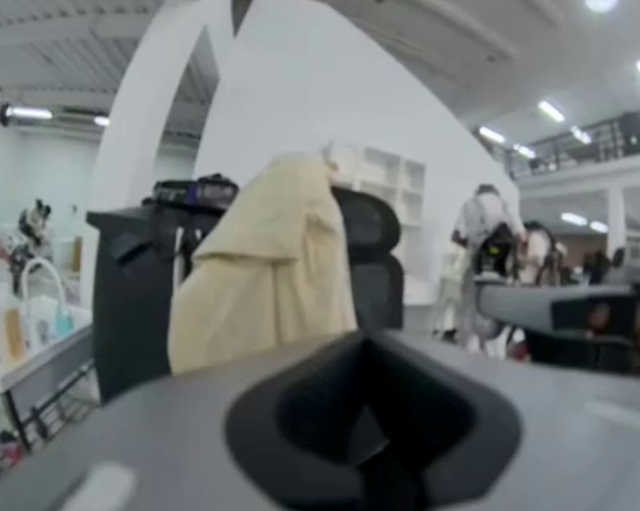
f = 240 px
1. How do the spot at pixel x=505, y=90 and the spot at pixel x=321, y=111 compare, which is closer to the camera?
The spot at pixel x=321, y=111.
2. Is the chair at x=376, y=257 at a shallower depth than the spot at pixel x=175, y=184?
Yes.
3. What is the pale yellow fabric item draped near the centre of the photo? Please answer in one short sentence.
It is a garment that resembles a jacket or coat.
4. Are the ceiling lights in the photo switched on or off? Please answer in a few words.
Switched on
5. Has the clothing at x=267, y=264 got more than 10 inches of space between it and the camera?
Yes.
6. Tell me whether the spot at pixel x=176, y=300 is closer to the camera than the spot at pixel x=435, y=25.
Yes.
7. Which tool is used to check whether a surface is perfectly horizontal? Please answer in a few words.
A spirit level
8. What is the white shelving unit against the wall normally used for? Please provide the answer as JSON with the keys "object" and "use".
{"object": "white shelving unit", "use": "storing or displaying items"}
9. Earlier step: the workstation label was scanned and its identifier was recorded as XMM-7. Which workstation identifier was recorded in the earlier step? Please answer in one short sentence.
The recorded workstation identifier was XMM-7.
